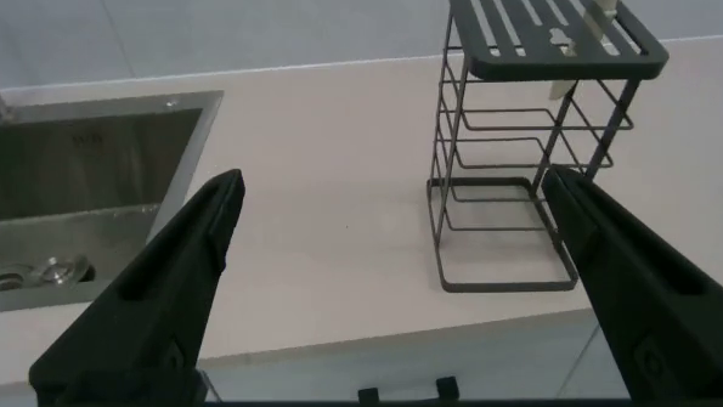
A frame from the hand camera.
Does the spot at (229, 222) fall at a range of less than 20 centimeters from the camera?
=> Yes.
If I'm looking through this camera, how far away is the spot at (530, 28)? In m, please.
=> The depth is 0.247 meters.
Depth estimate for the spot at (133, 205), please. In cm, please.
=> About 65.8 centimeters from the camera.
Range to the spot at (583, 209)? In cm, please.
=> Maybe 10.6 centimeters.
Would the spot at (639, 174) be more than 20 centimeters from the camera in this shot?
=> Yes.
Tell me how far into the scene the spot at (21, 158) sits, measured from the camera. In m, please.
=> The spot at (21, 158) sits about 0.605 meters away.
